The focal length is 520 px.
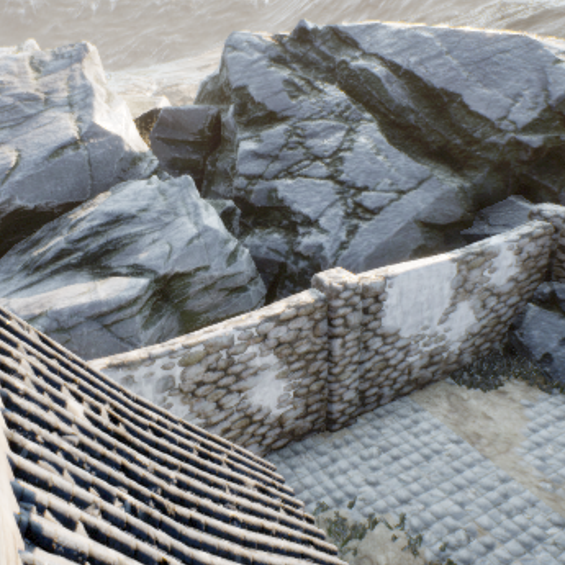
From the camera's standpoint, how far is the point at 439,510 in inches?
373

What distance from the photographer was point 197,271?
12517 mm

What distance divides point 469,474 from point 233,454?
619 centimetres

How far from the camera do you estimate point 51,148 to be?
14.9 meters

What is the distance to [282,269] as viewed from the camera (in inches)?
555

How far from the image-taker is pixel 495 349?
13.1 metres

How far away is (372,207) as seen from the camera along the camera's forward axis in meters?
13.7

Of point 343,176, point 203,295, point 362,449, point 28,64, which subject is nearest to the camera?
point 362,449

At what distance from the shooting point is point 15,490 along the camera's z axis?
92.7 inches

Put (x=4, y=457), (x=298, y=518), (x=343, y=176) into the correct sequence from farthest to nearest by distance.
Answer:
(x=343, y=176) → (x=298, y=518) → (x=4, y=457)

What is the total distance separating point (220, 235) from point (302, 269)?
2.34 metres

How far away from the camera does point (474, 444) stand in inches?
425

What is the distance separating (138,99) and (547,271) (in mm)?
17160

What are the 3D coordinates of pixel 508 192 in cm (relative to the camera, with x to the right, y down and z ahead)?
(596, -252, 1485)

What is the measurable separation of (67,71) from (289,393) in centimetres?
1540

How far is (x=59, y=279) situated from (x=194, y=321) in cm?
352

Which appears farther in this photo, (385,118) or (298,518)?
(385,118)

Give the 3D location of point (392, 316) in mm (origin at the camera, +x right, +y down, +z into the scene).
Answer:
(2067, 608, 10734)

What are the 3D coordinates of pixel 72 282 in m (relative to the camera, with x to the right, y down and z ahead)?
(-5.14, -0.03, 12.26)

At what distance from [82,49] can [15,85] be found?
3.18 metres

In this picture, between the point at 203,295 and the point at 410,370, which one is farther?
the point at 203,295

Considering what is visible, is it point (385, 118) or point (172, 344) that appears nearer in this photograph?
point (172, 344)

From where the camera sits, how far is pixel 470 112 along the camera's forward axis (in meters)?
15.1
